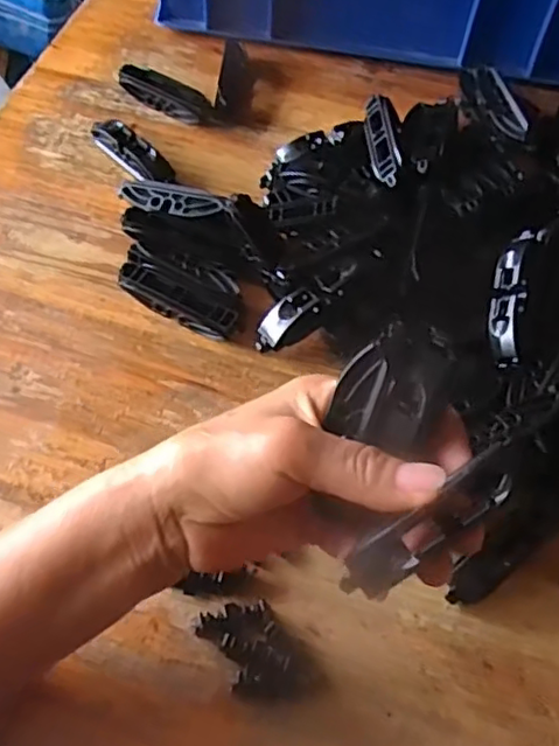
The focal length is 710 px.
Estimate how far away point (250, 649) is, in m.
0.303
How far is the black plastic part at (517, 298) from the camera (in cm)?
38.5
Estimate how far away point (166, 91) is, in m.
0.497
